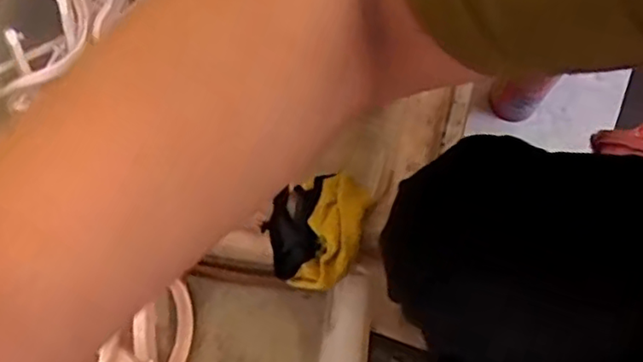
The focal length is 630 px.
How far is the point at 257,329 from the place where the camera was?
2.645 feet

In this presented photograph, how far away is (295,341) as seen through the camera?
2.612 feet

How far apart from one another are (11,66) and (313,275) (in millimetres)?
457

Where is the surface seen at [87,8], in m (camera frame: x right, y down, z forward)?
(-0.272, -0.201, 0.752)

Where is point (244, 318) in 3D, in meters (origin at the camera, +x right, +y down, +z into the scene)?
(-0.098, 0.174, 0.806)

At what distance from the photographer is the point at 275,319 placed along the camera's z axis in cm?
80.4

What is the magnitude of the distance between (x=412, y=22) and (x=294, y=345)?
641 millimetres

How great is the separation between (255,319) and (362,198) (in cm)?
32.2

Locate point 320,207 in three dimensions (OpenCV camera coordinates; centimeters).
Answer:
(-0.1, 2.4, 55.8)

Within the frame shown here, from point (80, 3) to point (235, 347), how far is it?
0.454 metres

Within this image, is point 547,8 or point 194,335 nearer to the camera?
point 547,8

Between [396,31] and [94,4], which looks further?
[94,4]

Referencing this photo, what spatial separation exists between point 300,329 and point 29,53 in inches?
18.21

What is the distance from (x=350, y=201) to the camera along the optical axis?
21.51 inches

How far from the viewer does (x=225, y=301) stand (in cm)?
80.3

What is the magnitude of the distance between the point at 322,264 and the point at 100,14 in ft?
1.429

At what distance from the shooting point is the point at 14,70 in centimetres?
75.0

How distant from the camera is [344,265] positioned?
54.6cm

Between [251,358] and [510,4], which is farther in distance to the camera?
[251,358]

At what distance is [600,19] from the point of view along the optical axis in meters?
0.176

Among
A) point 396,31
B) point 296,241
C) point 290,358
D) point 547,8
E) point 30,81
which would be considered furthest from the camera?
point 290,358

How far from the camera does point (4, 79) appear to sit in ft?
2.548

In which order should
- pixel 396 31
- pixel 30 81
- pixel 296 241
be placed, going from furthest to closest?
pixel 30 81 → pixel 296 241 → pixel 396 31
